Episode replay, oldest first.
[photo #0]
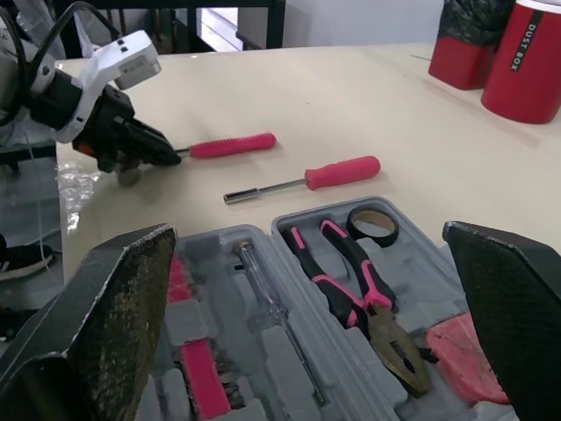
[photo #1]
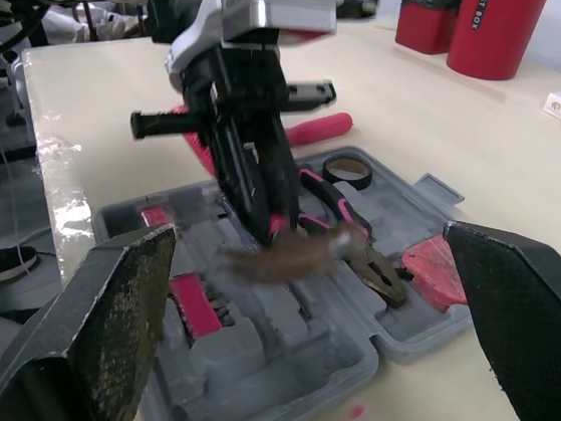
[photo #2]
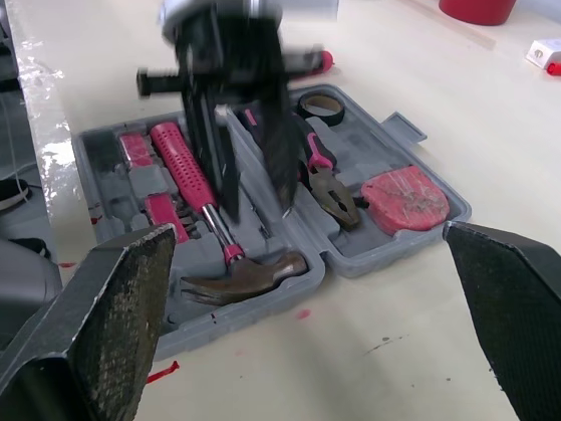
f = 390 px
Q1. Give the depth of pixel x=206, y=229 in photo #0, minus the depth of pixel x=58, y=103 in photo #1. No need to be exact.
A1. -14 cm

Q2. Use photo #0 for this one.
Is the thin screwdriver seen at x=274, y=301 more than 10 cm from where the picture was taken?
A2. yes

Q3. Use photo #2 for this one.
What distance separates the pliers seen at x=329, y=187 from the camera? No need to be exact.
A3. 29 cm

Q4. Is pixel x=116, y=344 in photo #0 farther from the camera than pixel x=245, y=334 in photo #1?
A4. no

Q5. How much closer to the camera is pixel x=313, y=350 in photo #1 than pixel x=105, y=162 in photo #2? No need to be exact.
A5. 8 cm

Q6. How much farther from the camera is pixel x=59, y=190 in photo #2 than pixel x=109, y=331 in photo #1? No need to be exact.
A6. 22 cm

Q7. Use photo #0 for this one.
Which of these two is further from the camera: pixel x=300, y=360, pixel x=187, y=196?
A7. pixel x=187, y=196

